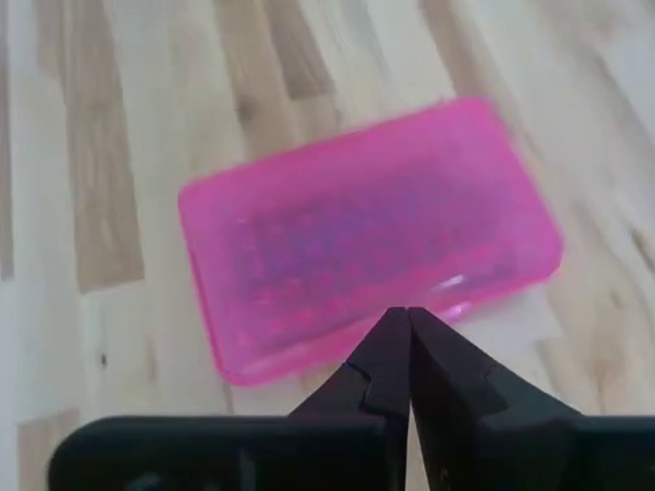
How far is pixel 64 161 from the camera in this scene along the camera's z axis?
350mm

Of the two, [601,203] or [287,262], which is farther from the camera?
[601,203]

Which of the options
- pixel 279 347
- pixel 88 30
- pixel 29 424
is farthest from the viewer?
pixel 88 30

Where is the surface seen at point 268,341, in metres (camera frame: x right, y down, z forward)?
(-0.030, 0.050, 0.232)

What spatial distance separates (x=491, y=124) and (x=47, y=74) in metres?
0.355

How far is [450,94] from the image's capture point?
34.5 centimetres

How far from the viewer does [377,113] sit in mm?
342

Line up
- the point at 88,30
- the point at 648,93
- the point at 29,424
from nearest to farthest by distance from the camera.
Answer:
the point at 29,424, the point at 648,93, the point at 88,30

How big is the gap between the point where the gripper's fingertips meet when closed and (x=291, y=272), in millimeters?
139

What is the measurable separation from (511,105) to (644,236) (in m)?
0.138

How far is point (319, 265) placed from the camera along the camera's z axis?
24.1cm

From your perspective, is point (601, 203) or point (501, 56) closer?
point (601, 203)

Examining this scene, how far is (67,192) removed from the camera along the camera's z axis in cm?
34.0

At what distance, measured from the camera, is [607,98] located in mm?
334

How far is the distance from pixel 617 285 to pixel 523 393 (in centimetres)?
28.1

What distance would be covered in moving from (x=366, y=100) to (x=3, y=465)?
34.2cm

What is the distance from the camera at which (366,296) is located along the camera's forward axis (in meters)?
0.234

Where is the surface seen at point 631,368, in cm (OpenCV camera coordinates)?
(19.6, 8.0, 26.7)

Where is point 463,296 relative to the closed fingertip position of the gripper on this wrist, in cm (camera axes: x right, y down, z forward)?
(5.5, 0.8, 12.8)

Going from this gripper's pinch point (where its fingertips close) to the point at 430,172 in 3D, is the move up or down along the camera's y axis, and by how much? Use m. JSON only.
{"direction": "up", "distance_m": 0.062}

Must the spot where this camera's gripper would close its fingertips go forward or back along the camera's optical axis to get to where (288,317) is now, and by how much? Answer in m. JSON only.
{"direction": "forward", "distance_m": 0.126}

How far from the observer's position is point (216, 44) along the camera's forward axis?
37.7cm

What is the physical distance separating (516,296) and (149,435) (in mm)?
290

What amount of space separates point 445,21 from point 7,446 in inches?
17.31

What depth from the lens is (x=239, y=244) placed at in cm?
24.8

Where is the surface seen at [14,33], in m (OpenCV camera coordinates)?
(-0.264, -0.180, 0.396)
